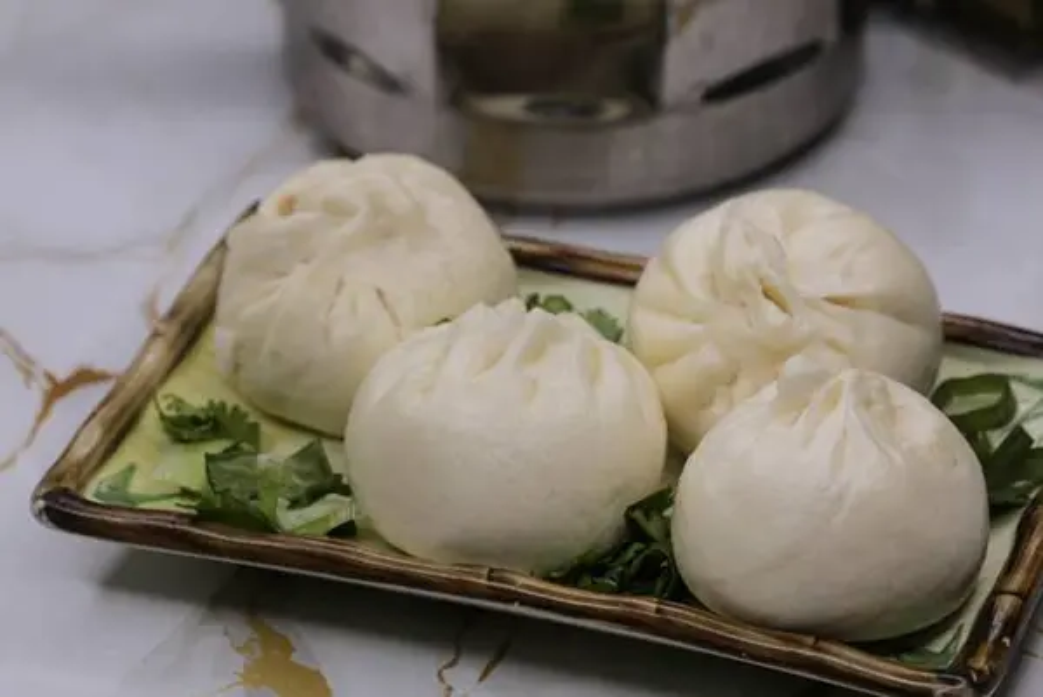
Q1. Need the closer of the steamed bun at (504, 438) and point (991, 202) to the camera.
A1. the steamed bun at (504, 438)

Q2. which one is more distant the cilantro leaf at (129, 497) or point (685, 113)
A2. point (685, 113)

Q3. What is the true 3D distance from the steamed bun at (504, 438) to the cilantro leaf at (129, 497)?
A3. 113 mm

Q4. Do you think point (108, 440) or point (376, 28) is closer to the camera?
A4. point (108, 440)

